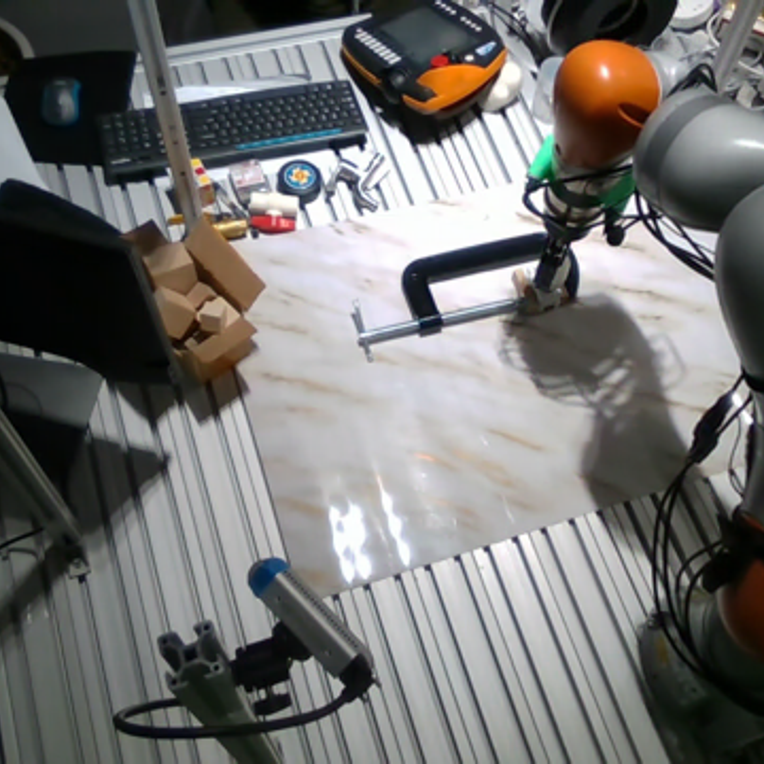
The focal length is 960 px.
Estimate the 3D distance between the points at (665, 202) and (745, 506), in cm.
32.3
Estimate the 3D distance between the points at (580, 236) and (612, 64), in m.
0.309
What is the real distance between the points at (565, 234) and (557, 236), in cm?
1.6
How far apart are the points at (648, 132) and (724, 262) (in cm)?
22.7
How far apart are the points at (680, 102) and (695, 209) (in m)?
0.118
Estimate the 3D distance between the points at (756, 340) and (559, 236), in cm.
54.9
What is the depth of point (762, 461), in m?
0.950
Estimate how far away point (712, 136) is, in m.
0.958
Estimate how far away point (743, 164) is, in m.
0.943
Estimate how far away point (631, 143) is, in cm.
115.3
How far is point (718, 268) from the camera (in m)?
0.865
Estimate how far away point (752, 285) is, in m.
0.830
